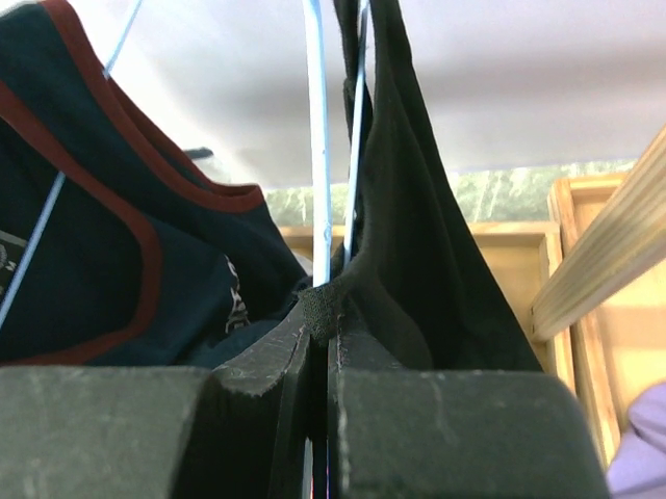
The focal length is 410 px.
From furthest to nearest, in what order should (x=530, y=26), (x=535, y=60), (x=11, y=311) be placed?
1. (x=535, y=60)
2. (x=530, y=26)
3. (x=11, y=311)

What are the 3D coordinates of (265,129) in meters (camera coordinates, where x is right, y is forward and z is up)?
(-0.101, 0.544, 0.158)

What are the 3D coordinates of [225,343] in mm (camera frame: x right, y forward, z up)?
(-108, 379, -89)

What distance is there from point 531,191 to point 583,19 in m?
0.244

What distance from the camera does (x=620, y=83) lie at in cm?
43.8

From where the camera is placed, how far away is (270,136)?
55.8cm

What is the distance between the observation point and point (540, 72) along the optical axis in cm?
43.1

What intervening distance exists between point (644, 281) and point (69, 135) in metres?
0.608

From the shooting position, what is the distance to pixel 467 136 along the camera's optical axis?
0.536 m

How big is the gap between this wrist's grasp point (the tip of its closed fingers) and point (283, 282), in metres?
0.346

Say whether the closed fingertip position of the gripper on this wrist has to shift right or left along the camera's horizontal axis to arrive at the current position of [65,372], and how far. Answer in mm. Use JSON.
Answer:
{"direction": "left", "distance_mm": 18}

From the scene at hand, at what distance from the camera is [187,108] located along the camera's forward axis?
514 millimetres

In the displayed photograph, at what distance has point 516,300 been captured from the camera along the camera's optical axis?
51.5cm

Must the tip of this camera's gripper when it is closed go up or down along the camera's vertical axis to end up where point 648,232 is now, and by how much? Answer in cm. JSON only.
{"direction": "up", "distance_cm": 2.6}

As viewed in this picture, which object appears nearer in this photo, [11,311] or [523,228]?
[11,311]

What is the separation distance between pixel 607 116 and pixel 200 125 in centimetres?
51.1

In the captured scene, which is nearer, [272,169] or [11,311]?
[11,311]

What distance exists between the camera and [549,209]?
544 mm

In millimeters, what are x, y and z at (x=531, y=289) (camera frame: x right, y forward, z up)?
(242, 517, -53)

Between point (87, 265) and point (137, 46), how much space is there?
0.251m

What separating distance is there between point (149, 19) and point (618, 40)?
0.457 metres

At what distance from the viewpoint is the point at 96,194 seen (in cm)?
30.3

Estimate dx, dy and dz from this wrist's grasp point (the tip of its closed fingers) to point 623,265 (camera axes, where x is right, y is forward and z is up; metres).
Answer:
(0.167, 0.082, 0.008)

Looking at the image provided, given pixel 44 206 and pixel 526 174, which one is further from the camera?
pixel 526 174

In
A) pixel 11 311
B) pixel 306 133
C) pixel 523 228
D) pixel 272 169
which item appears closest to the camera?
pixel 11 311

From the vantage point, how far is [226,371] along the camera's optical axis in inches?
2.91

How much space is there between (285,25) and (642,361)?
531 millimetres
